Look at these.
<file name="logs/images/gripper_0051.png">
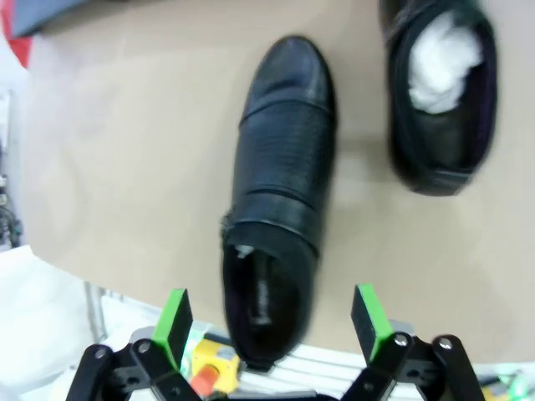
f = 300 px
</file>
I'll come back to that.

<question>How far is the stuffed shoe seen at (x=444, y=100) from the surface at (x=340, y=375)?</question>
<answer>approx 0.440 m</answer>
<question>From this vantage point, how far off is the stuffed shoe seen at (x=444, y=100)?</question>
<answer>0.188 m from the camera.</answer>
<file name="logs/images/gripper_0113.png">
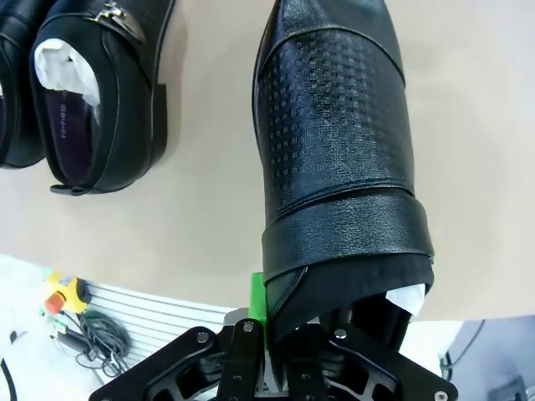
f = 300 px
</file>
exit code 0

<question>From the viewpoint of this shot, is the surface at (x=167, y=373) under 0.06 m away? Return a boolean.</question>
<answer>false</answer>
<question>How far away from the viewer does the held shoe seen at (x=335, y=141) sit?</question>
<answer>Its depth is about 0.104 m.</answer>
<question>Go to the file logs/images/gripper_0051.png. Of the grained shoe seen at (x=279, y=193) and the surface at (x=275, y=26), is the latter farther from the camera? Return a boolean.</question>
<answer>true</answer>
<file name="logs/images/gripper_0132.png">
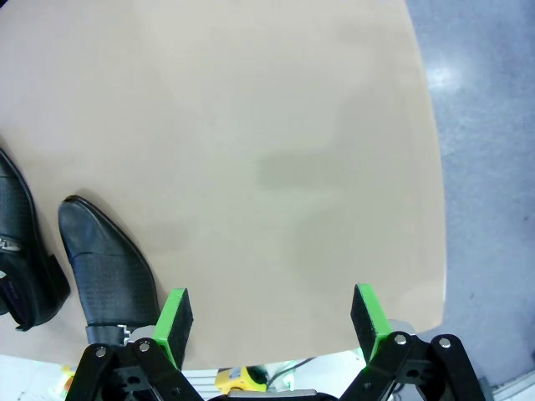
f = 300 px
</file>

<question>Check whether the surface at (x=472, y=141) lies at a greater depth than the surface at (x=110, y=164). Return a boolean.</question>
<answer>true</answer>
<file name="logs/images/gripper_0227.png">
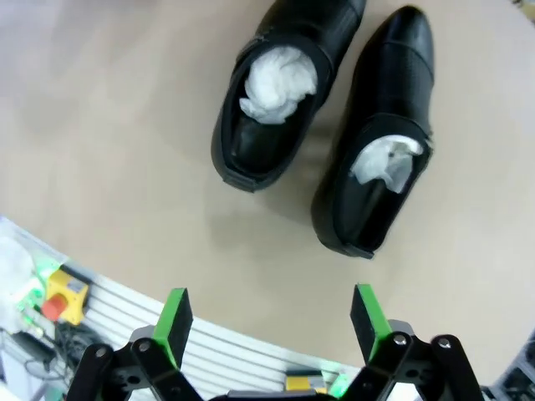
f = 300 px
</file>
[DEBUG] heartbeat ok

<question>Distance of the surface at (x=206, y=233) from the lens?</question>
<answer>I'd say 0.332 m.</answer>
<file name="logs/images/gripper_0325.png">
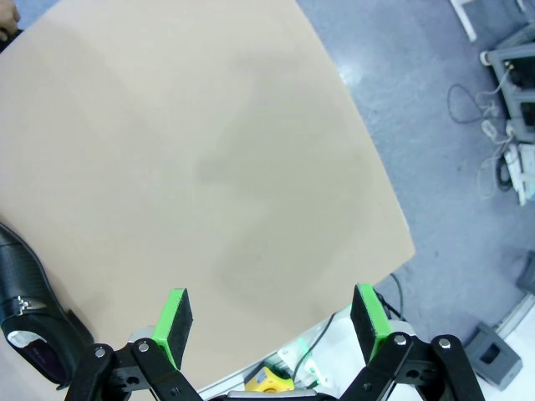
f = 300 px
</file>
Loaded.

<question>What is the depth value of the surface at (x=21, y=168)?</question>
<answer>0.302 m from the camera.</answer>
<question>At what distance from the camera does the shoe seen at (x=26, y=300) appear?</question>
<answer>0.277 m from the camera.</answer>
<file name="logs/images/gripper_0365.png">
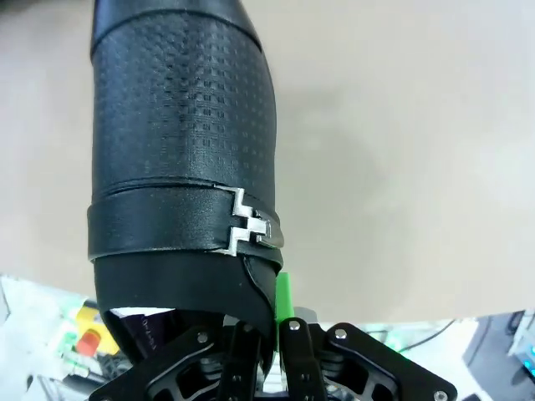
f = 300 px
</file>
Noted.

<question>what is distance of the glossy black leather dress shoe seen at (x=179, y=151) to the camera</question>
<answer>Its depth is about 0.101 m.</answer>
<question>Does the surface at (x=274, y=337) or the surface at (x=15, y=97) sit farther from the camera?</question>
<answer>My answer is the surface at (x=15, y=97).</answer>
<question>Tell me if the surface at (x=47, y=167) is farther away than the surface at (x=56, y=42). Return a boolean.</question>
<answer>true</answer>
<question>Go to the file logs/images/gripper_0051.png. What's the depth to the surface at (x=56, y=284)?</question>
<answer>Around 1.347 m.</answer>
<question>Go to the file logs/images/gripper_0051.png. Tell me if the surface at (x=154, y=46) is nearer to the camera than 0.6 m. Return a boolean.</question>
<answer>true</answer>
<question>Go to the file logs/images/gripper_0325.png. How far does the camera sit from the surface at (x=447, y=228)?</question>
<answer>I'd estimate 1.565 m.</answer>
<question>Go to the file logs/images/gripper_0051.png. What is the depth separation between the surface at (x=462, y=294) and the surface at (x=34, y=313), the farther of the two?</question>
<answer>The surface at (x=34, y=313) is farther by 0.940 m.</answer>
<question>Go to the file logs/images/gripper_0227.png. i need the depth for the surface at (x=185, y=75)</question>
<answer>Approximately 0.293 m.</answer>
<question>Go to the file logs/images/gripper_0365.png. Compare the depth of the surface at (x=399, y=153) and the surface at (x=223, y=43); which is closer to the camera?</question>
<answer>Looks like the surface at (x=223, y=43).</answer>
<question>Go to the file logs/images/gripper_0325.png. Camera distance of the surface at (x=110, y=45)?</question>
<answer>Estimated at 0.296 m.</answer>
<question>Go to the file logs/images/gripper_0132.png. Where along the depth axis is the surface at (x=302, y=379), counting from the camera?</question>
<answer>0.515 m or so.</answer>
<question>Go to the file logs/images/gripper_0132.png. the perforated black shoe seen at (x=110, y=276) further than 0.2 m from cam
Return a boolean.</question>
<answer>true</answer>
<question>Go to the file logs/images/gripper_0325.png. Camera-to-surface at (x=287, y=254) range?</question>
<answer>The camera is 0.404 m from the surface at (x=287, y=254).</answer>
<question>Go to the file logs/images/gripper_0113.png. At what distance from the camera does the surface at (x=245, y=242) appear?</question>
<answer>Around 0.282 m.</answer>
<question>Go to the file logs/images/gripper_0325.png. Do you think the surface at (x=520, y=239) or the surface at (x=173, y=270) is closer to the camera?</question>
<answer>The surface at (x=173, y=270) is in front.</answer>
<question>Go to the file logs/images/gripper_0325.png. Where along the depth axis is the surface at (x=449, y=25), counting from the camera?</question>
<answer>Close to 1.294 m.</answer>
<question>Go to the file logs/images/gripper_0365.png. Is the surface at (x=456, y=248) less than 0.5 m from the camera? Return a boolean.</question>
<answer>true</answer>
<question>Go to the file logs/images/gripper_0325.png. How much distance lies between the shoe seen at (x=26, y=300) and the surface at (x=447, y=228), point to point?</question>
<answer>~1.865 m</answer>
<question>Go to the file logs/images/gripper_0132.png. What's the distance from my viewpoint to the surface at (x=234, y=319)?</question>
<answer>The surface at (x=234, y=319) sits about 0.356 m away.</answer>
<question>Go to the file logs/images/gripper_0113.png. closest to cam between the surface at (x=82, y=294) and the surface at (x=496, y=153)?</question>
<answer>The nearer one is the surface at (x=496, y=153).</answer>
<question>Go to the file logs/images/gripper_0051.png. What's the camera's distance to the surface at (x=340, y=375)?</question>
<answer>Roughly 0.442 m from the viewpoint.</answer>
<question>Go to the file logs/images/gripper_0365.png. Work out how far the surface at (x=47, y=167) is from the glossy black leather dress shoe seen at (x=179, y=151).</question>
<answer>Roughly 0.289 m.</answer>
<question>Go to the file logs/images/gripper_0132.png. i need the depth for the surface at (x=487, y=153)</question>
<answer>The surface at (x=487, y=153) sits about 1.079 m away.</answer>
